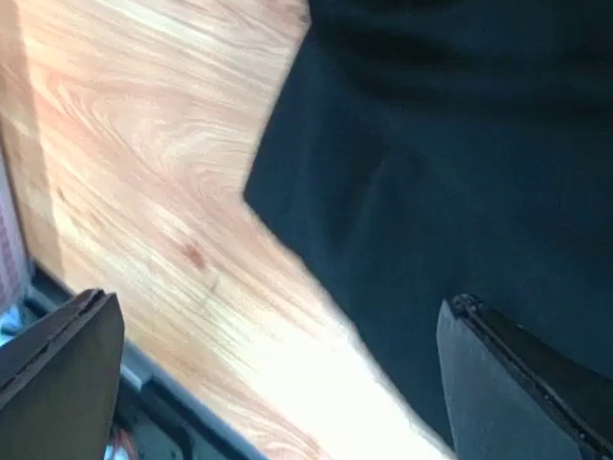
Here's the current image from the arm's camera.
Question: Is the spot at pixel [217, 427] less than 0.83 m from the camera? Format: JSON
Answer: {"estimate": true}

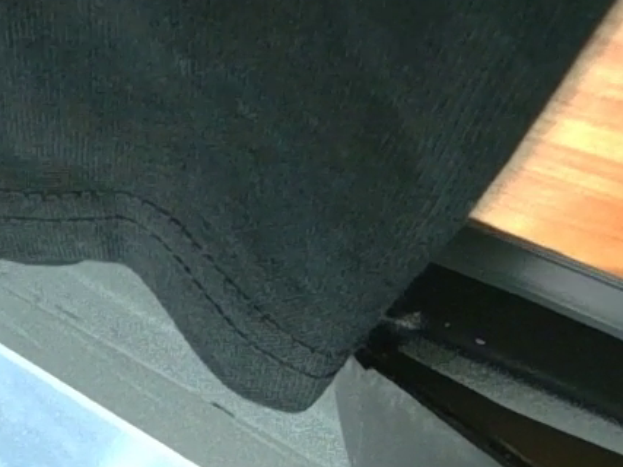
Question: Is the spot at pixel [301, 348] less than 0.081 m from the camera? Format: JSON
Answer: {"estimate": false}

